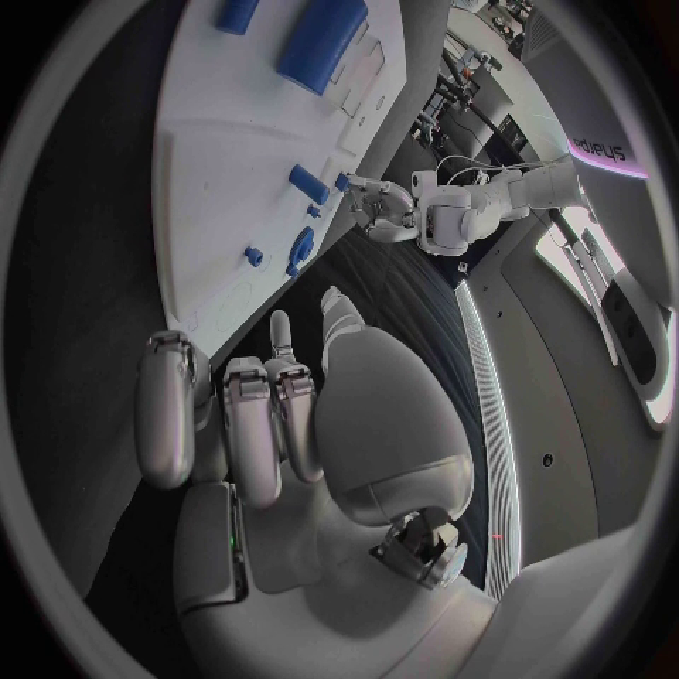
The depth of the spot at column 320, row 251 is 50.3cm.
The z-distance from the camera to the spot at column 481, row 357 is 158.4cm.
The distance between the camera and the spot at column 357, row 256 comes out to 126.5cm.
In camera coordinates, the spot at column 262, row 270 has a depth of 23.8cm.
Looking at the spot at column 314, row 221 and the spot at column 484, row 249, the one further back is the spot at column 484, row 249.
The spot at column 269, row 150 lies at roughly 10.4cm from the camera.
